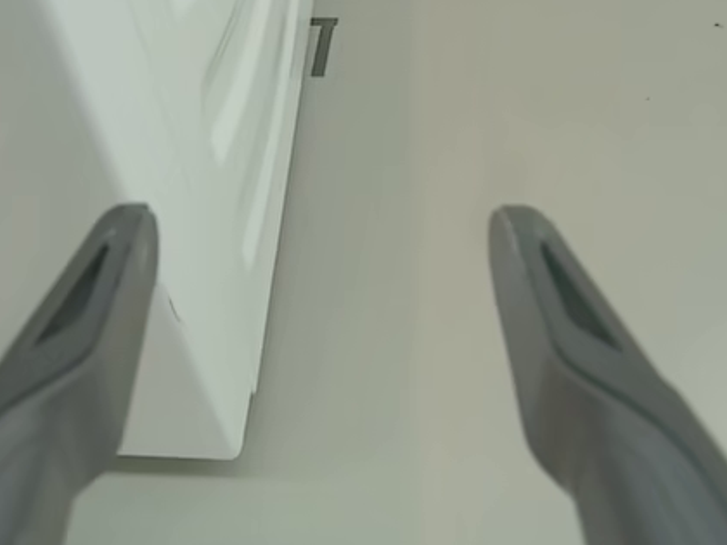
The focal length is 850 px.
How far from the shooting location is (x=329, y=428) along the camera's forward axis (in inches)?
22.03

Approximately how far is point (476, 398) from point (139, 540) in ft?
0.76

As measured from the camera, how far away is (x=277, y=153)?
2.069 ft

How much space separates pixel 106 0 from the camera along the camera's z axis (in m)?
0.29

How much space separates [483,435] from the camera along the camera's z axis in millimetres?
557

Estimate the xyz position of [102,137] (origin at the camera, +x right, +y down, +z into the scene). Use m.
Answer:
(-0.096, -0.050, 0.298)

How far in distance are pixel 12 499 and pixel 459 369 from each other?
523mm

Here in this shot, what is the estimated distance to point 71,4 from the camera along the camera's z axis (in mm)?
265

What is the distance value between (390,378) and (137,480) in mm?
177

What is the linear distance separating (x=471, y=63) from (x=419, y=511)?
421 millimetres

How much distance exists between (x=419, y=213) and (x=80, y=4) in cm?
42.3

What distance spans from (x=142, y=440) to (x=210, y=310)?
0.345ft

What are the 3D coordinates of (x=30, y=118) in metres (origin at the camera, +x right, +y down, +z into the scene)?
(-0.119, -0.055, 0.286)

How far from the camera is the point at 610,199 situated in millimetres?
671

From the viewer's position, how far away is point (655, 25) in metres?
0.80

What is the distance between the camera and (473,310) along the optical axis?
0.61 meters

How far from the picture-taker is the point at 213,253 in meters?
0.44

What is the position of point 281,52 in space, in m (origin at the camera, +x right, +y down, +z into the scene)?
(-0.069, -0.176, 0.658)
